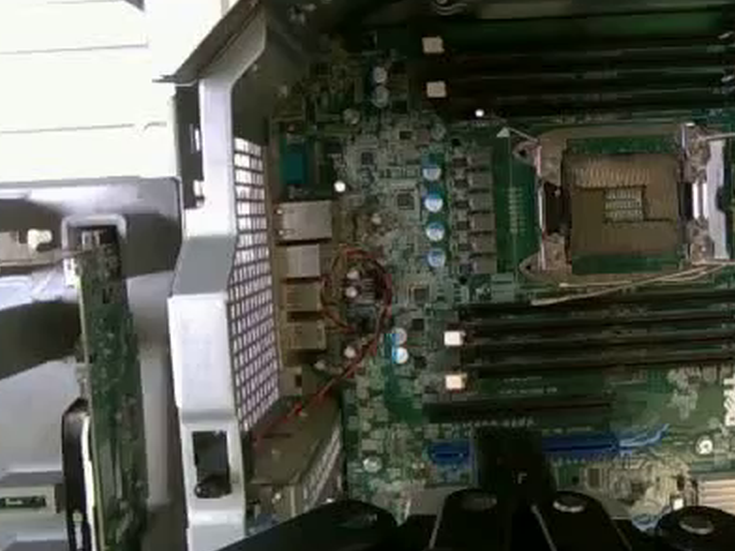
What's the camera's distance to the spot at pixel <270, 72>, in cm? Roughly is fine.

26cm

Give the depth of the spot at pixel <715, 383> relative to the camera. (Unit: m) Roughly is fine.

0.35m

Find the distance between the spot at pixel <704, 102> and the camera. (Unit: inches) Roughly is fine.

13in

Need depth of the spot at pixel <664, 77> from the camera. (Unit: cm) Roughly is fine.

34cm

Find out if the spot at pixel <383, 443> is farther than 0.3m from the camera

yes

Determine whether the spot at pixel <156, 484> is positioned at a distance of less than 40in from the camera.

yes

